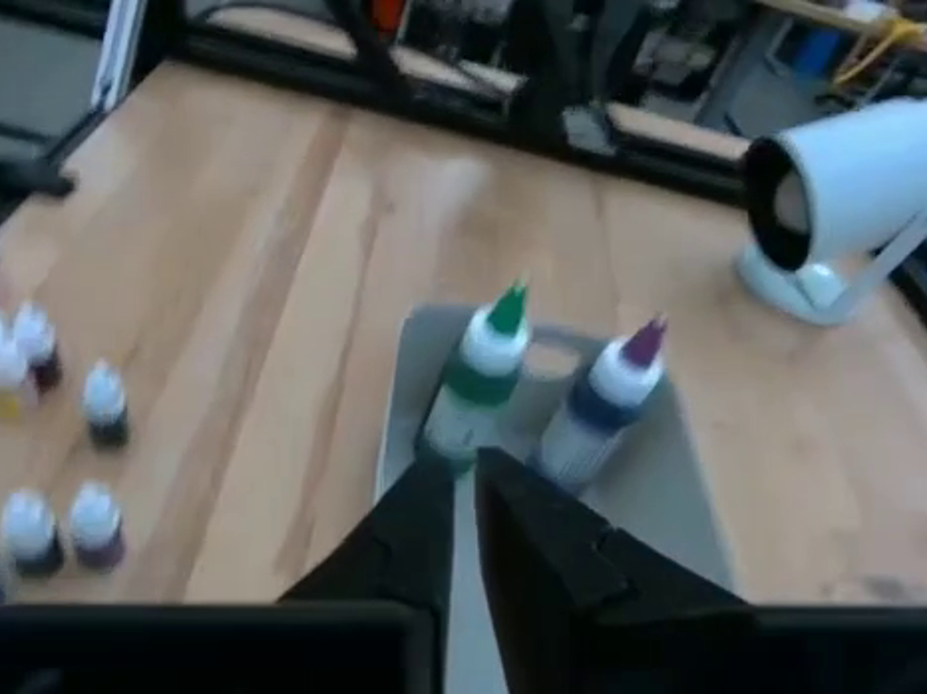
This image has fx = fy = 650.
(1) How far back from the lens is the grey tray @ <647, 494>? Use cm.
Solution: 30.6cm
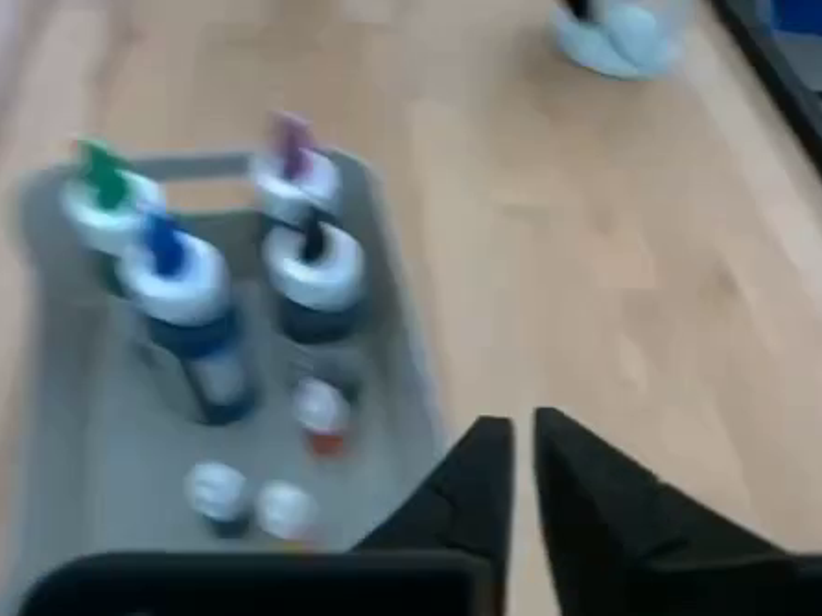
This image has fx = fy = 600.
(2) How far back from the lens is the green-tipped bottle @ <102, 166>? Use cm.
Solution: 19.1cm
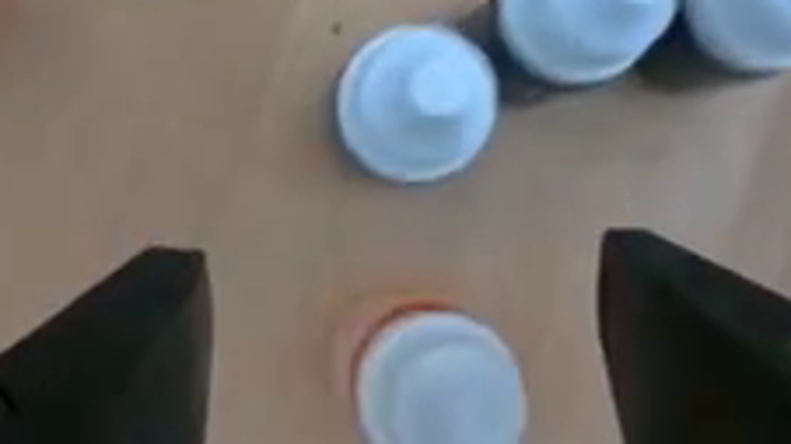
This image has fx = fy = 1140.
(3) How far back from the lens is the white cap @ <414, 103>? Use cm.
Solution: 11.3cm
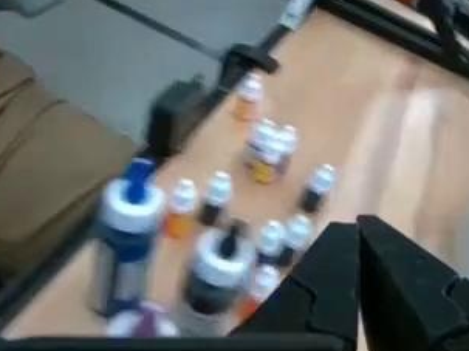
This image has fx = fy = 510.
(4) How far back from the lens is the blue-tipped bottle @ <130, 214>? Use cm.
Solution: 25.7cm
